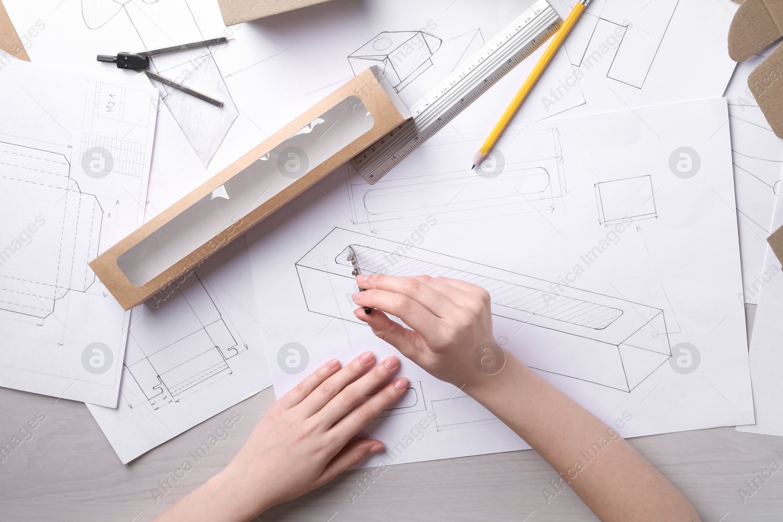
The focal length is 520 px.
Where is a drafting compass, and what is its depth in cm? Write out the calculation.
Pixel: (145, 62)
Endpoints: (98, 55), (221, 102)
Span in the image = √((221 − 98)² + (102 − 55)²) = 132 px
Real span ≈ 11.5 cm
Depth = focal length × real span / span in the image = 520 × 11.5 / 132 = 45.3 cm
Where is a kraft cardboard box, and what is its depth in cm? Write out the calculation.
Pixel: (251, 188)
Endpoints: (108, 289), (392, 89)
Span in the image = √((392 − 108)² + (289 − 89)²) = 347 px
Real span ≈ 28.9 cm
Depth = focal length × real span / span in the image = 520 × 28.9 / 347 = 43.3 cm
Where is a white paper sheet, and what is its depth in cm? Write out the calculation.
Pixel: (545, 260)
Endpoints: (255, 283), (737, 263)
Span in the image = √((737 − 255)² + (283 − 263)²) = 482 px
Real span ≈ 42.1 cm
Depth = focal length × real span / span in the image = 520 × 42.1 / 482 = 45.4 cm
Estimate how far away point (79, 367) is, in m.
0.465
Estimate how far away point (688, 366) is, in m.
0.452
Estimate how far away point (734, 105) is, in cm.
44.8
